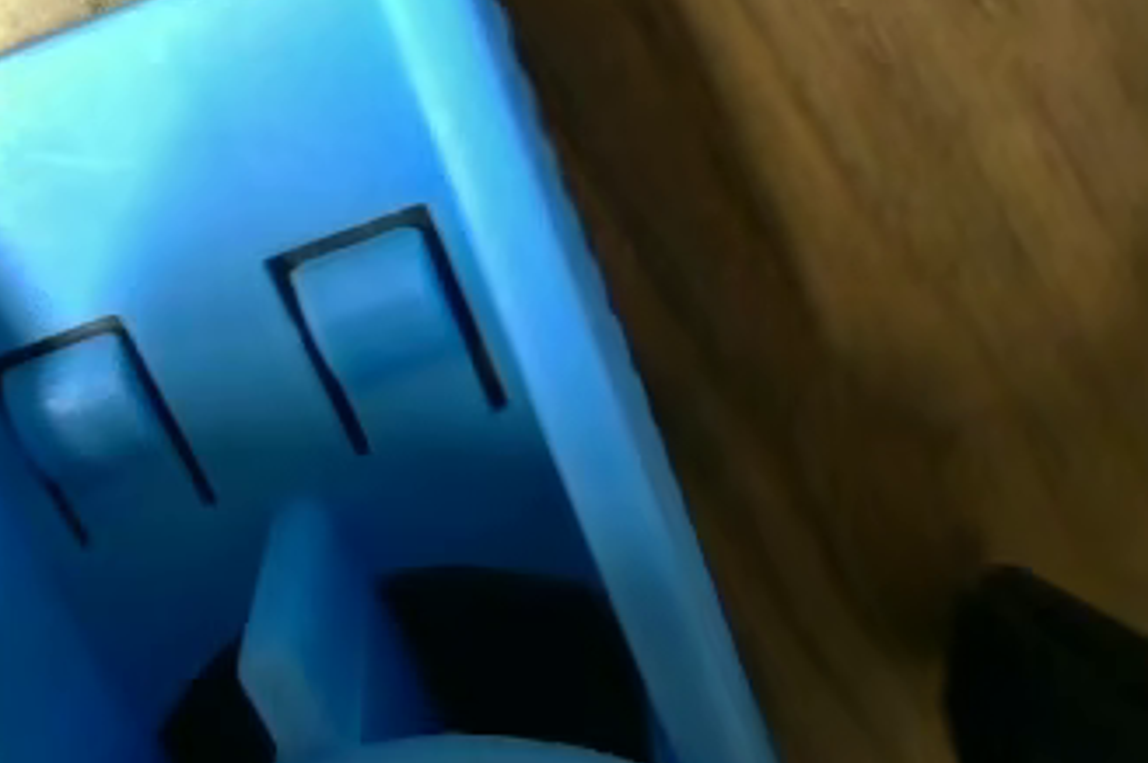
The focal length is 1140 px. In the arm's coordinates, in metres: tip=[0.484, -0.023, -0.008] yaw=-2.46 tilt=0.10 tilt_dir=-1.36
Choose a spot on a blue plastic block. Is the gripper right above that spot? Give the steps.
Blue plastic block: pixel (166, 285)
Where the gripper would land: (459, 657)
Error right in the picture: about -0.021 m
Error up in the picture: about 0.036 m
Picture right, in the arm's axes = (cos(yaw), sin(yaw)) = (cos(-2.46), sin(-2.46)) = (-0.777, -0.630)
Picture up, in the arm's axes = (-sin(yaw), cos(yaw)) = (0.630, -0.777)
Move = error right * picture right + error up * picture up = -0.021 * (-0.777, -0.630) + 0.036 * (0.630, -0.777) = (0.039, -0.015) m
New position = tip + move = (0.484, -0.023) + (0.039, -0.015) = (0.523, -0.038) m
Length of the move = sqrt(0.039^2 + (-0.015)^2) = 0.042 m
Lined up (within 0.02 m)? 0.042 >= 0.02, so no
